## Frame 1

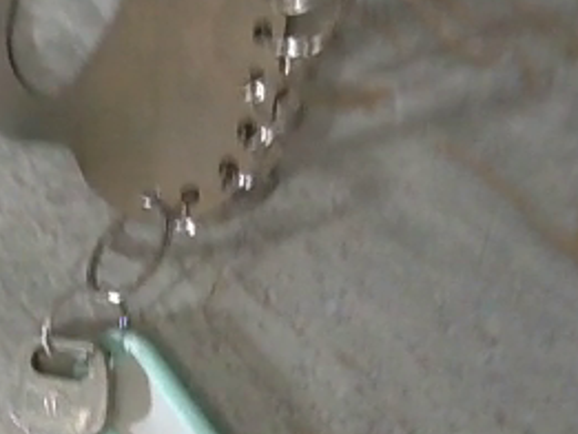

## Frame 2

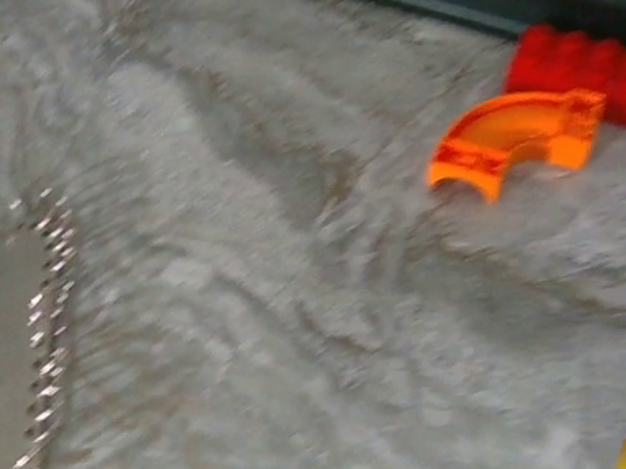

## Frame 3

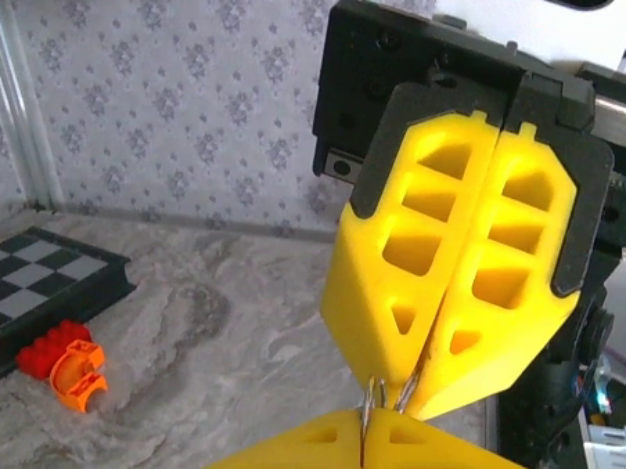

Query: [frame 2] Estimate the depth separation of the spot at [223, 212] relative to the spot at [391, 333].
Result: about 1.6 inches
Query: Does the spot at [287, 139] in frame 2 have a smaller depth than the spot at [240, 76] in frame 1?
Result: no
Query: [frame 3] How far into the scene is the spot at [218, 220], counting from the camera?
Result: about 35.2 inches
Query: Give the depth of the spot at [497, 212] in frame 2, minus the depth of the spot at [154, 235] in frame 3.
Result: -19.7 inches
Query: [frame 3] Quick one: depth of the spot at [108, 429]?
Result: about 19.0 inches
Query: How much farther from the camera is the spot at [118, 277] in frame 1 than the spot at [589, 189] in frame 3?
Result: 2.6 inches
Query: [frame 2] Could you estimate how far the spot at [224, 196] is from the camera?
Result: about 12.4 inches
